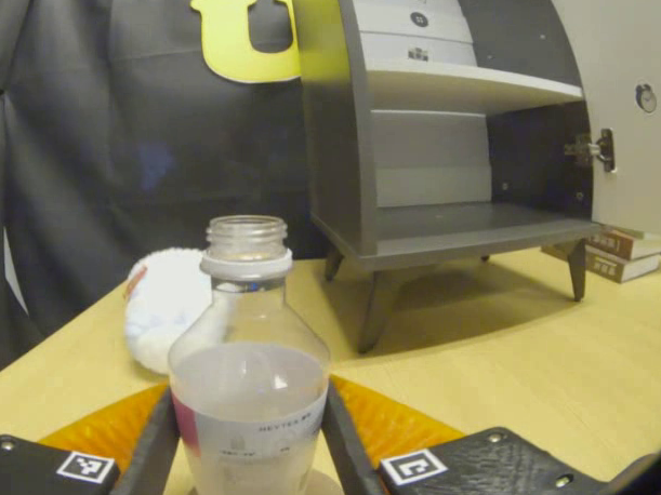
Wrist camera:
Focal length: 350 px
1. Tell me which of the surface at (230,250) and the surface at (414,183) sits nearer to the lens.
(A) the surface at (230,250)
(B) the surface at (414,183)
(A)
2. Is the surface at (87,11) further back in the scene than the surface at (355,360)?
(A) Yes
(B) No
(A)
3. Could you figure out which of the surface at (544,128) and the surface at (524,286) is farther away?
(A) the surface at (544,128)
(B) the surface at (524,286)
(B)
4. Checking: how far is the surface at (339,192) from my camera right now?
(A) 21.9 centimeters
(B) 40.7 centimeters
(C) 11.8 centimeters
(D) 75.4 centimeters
(B)
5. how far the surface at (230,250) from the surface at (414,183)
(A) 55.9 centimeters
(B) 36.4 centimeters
(A)
